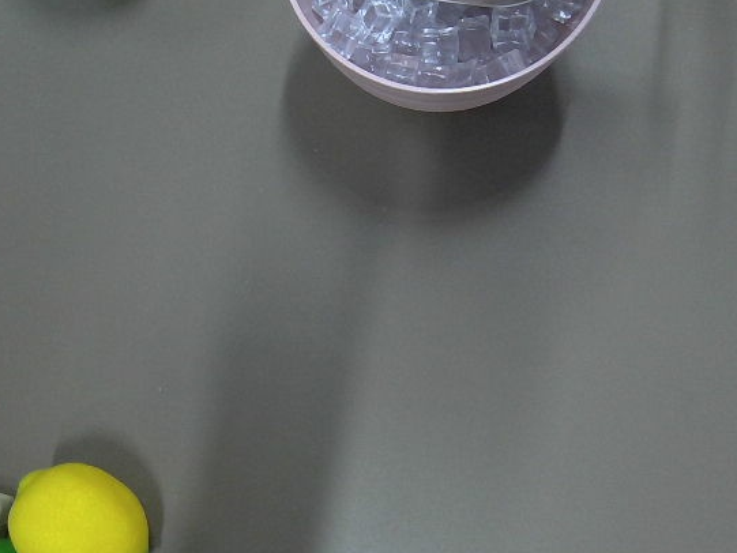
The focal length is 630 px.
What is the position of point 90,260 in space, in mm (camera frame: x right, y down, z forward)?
(-200, -11, 457)

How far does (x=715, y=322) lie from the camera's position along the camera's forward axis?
0.418 metres

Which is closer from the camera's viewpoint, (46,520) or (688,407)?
(46,520)

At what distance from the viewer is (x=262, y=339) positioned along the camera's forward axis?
1.437 feet

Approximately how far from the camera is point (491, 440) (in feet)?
1.364

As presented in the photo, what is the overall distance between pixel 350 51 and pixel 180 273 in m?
0.192

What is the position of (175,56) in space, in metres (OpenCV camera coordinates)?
(-0.145, -0.165, 0.478)

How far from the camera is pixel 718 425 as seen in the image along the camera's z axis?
1.335ft

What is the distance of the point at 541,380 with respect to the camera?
1.378 feet

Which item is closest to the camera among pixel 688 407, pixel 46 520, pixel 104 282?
pixel 46 520

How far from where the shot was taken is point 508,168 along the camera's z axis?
446mm

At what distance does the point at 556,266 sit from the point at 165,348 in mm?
277

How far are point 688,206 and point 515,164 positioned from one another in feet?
0.399

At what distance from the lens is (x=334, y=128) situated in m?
0.460

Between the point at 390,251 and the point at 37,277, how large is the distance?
0.836ft

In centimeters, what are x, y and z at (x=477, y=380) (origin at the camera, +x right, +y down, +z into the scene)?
(7.4, 7.0, 42.3)

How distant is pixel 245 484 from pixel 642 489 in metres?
0.261

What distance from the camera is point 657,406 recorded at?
1.351 feet

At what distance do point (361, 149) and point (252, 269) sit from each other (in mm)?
116

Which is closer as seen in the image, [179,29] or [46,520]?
[46,520]

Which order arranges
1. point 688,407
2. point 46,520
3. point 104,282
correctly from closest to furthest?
point 46,520
point 688,407
point 104,282

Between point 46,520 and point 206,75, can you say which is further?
point 206,75

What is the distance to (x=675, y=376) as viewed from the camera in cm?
41.4
